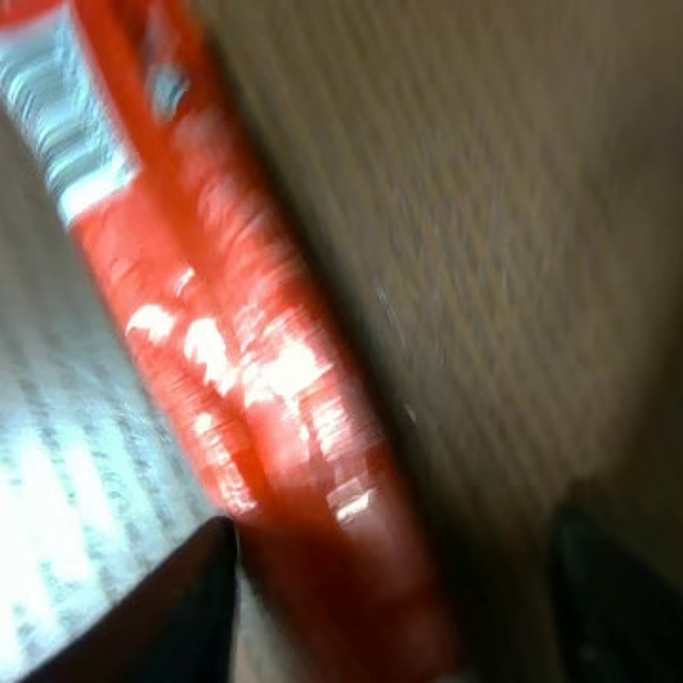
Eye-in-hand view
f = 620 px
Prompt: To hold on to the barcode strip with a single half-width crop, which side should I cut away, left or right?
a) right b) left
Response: a

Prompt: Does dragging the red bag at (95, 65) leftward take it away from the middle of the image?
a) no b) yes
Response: b

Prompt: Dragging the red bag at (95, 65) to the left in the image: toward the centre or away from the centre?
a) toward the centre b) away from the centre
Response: b

